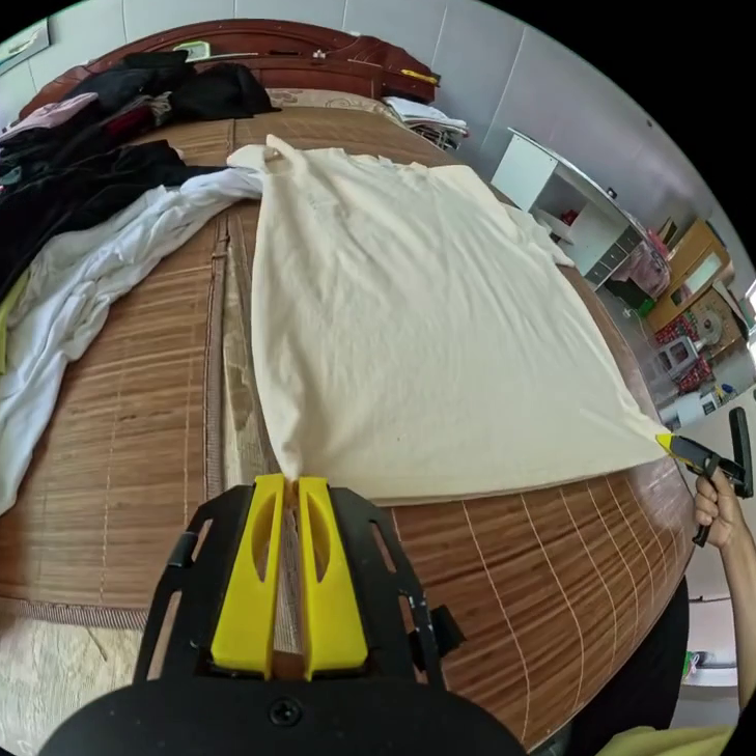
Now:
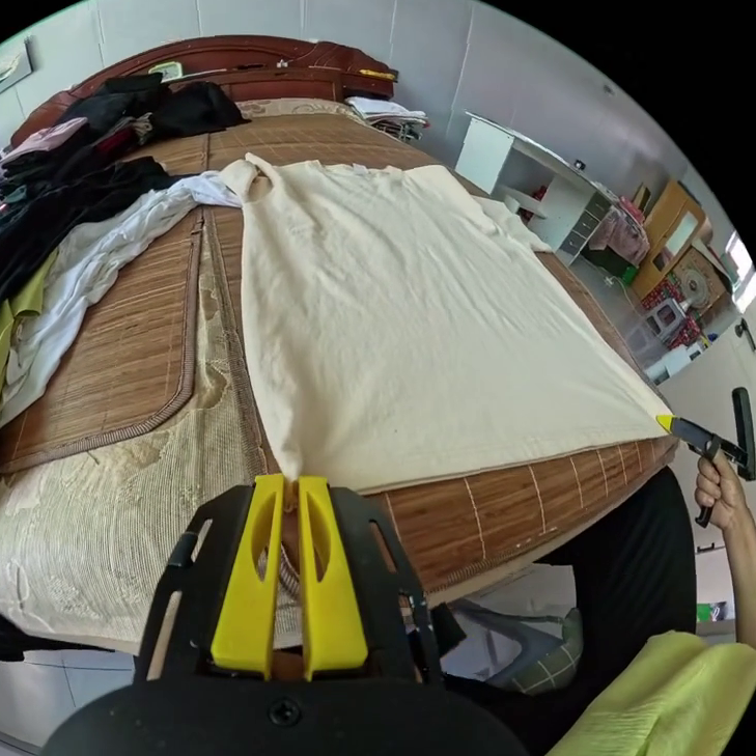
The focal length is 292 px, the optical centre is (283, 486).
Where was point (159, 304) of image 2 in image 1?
[165, 382]
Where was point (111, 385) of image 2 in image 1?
[104, 521]
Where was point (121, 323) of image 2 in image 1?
[112, 406]
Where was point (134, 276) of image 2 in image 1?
[130, 320]
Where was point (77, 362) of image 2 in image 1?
[55, 462]
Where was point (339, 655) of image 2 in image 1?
on the gripper
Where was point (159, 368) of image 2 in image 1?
[171, 511]
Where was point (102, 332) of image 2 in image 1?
[86, 416]
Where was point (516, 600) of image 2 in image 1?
hidden
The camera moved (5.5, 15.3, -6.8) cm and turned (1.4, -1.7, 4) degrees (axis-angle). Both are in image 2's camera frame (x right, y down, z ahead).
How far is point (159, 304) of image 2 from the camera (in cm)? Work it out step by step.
Match in image 1: (165, 382)
Lens distortion: too large to triangulate
Estimated depth ≈ 31.2 cm
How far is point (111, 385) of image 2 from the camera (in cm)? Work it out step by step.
Match in image 1: (104, 521)
Lens distortion: too large to triangulate
Estimated depth ≈ 27.7 cm
